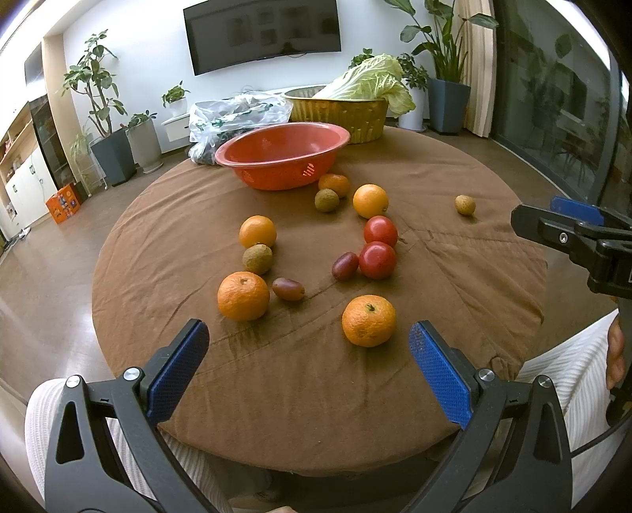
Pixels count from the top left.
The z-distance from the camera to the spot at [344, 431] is 13.1 cm.
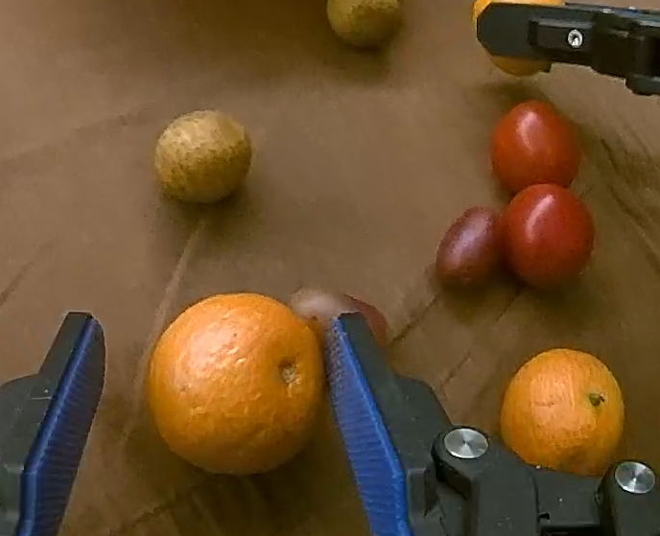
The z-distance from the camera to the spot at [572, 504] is 8.0 cm.
